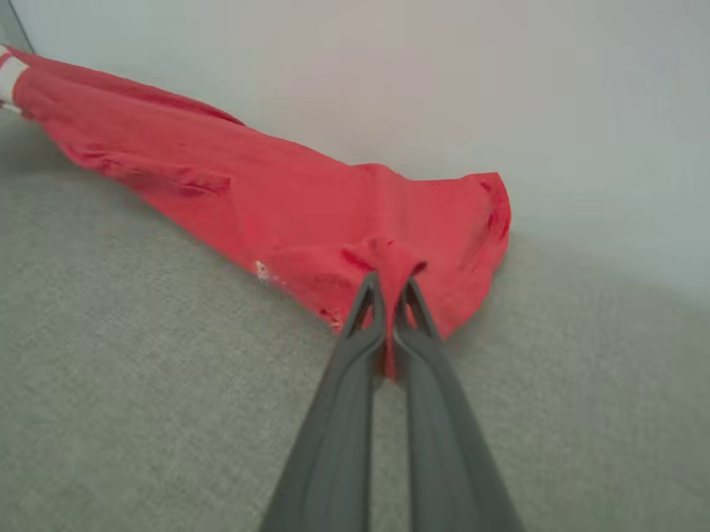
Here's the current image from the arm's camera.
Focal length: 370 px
Question: How far back from the lens is point column 243, row 357? (in centimetres) Round it. Leave out the unit.
Answer: 18

Question: Could you estimate how far point column 594, row 488 is from the camera? (in centimetres) Round it. Leave out the unit.
Answer: 15

Question: Tell me the distance from the viewpoint to point column 708, row 475. (in centimetres) Round it. Leave out the unit.
Answer: 16

Question: Quick one: depth of point column 149, row 414? (in centimetres) Round it. Leave out the unit.
Answer: 16

Question: How far do you reckon point column 239, row 442 is from point column 243, row 357? (in centimetres) Round it. Leave out the unit.
Answer: 4

Question: How much distance separates the camera from point column 18, row 423? (in centimetres) Round it. Leave out the unit.
Answer: 15

Question: Is the camera more than 20 centimetres away from point column 239, row 442? Return a boolean.
Answer: false

Question: Need depth of point column 552, row 494 from the camera. (in centimetres) Round it. Leave out the unit.
Answer: 15

